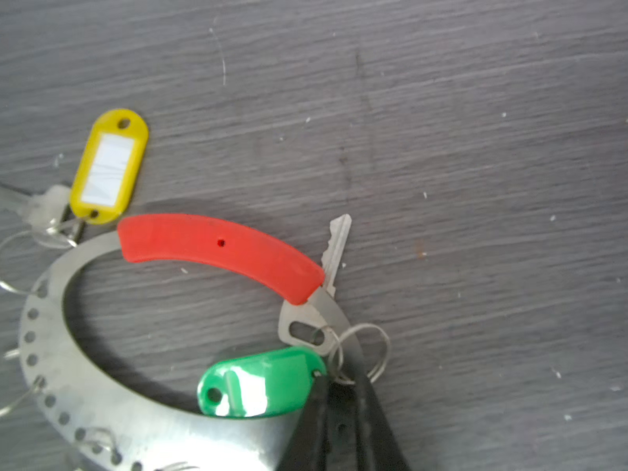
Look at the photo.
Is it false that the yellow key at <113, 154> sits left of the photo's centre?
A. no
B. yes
A
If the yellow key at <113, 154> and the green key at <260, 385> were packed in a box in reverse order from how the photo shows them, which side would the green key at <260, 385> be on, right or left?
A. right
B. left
B
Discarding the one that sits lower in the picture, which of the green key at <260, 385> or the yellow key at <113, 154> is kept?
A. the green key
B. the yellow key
B
